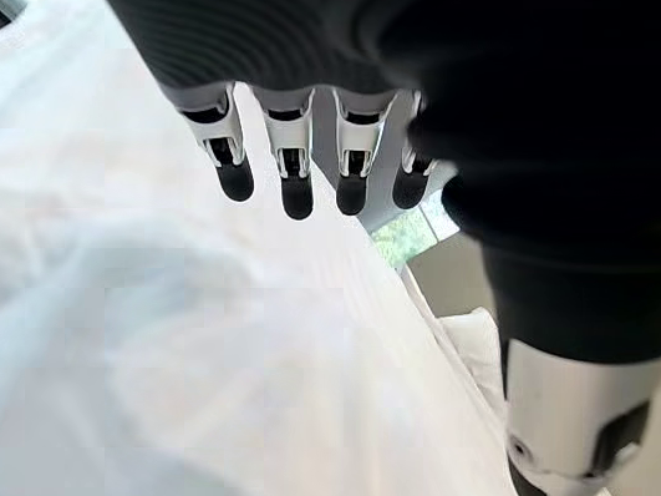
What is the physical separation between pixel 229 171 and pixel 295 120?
0.119 ft

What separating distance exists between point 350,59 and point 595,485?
10.0cm

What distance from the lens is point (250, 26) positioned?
0.072 meters

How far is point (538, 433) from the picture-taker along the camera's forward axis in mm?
77

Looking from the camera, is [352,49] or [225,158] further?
[225,158]

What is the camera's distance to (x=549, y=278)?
0.060m

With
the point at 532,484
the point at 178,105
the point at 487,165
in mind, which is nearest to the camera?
the point at 487,165

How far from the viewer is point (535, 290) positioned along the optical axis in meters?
0.063

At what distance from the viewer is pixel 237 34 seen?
0.243 feet

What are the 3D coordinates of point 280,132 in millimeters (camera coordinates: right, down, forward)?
(-20, -46, 165)

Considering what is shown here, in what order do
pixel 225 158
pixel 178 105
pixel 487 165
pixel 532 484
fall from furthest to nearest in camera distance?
pixel 225 158
pixel 178 105
pixel 532 484
pixel 487 165

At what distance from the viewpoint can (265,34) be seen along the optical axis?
0.073 m

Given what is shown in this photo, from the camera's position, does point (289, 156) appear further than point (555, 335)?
Yes

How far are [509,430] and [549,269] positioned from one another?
0.048m

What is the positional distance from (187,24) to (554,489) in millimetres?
120

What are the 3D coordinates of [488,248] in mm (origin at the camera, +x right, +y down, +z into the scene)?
(27, 0, 65)

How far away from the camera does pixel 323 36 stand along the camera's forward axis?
0.228ft

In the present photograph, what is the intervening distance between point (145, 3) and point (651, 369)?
105mm

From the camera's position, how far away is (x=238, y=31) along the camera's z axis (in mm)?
73

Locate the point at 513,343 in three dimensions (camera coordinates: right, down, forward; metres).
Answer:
(0.036, 0.019, 0.073)

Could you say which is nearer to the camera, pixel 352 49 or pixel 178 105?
pixel 352 49

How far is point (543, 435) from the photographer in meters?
0.076
